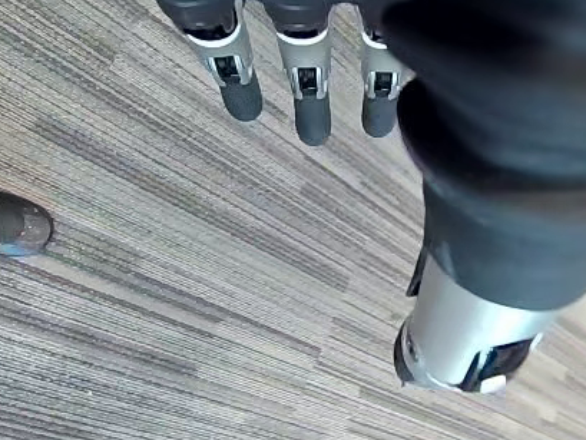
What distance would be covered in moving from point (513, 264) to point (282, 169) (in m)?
0.548

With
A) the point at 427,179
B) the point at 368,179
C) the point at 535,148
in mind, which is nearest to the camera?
the point at 535,148

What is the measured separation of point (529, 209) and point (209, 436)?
645 millimetres

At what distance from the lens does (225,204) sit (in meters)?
0.592

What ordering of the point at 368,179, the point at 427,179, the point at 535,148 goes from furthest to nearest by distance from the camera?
the point at 368,179
the point at 427,179
the point at 535,148

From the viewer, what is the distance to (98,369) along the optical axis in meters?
0.560

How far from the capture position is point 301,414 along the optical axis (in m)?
0.675

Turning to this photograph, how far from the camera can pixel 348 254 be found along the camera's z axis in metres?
0.673

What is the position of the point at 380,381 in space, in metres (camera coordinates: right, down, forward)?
(0.149, 0.272, 0.733)

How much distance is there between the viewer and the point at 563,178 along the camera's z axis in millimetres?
58

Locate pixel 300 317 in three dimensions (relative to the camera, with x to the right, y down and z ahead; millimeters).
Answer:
(13, 143, 654)

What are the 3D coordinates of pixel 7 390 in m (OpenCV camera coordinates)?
(-0.300, 0.181, 0.525)

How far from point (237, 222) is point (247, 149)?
0.326 feet

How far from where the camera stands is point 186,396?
60.4 centimetres

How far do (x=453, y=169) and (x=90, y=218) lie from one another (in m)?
0.531

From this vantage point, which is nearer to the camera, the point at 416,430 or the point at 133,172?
the point at 133,172

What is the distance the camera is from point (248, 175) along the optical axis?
0.599 m

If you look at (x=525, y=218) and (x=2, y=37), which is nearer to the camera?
(x=525, y=218)

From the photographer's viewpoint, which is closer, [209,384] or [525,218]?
[525,218]

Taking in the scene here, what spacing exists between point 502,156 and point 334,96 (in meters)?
0.601

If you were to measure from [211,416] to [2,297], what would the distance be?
0.288m

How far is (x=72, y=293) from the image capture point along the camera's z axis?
1.772ft

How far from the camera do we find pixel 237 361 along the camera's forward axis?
0.625m
